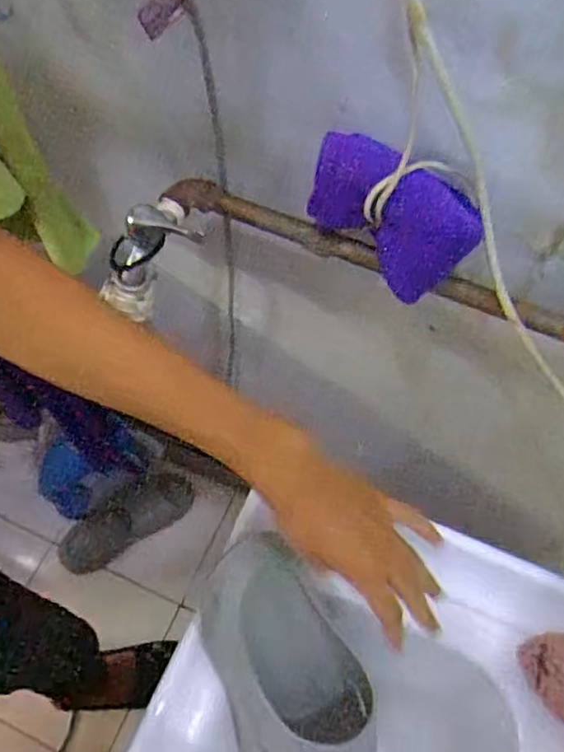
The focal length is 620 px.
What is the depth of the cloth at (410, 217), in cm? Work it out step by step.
Opposite edges: (320, 146), (455, 268)
Actual span ≈ 14.4 cm
Span in the image = √((455 - 320)² + (268 - 146)²) = 182 px
Distance = focal length × actual span / span in the image = 620 × 14.4 / 182 = 49.1 cm
